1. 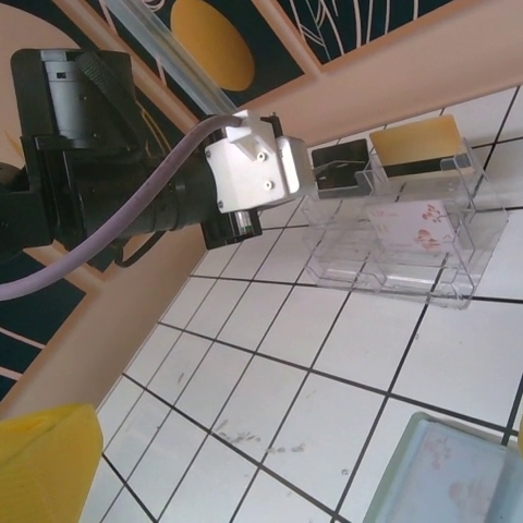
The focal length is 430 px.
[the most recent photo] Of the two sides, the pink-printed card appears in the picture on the right.
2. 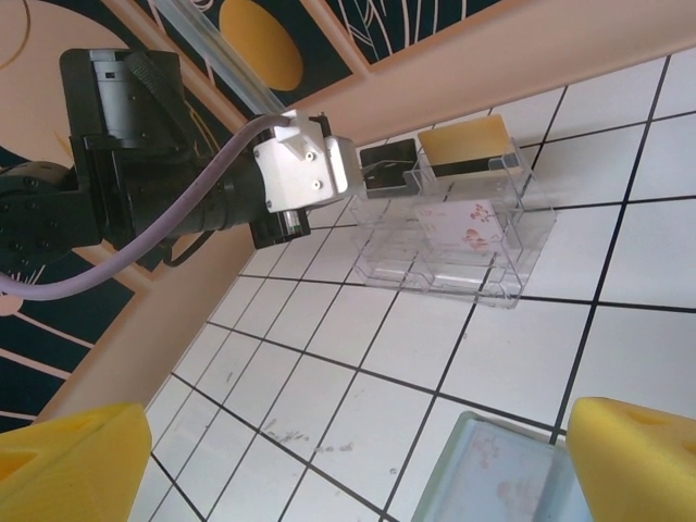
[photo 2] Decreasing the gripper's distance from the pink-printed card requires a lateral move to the right.
